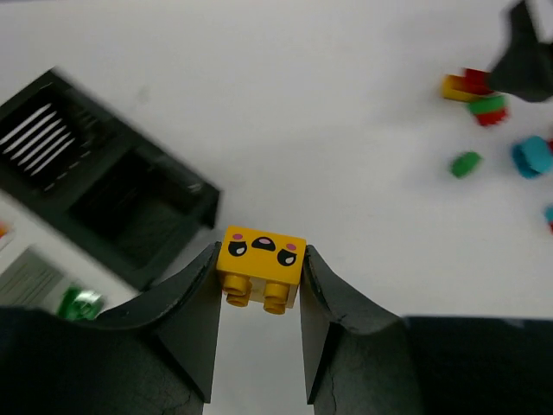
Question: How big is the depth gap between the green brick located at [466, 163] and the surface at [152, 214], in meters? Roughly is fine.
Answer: 0.11 metres

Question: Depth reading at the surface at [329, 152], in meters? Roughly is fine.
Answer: 0.48 metres

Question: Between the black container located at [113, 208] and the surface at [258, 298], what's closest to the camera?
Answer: the surface at [258, 298]

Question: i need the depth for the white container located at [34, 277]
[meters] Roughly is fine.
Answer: 0.29 metres

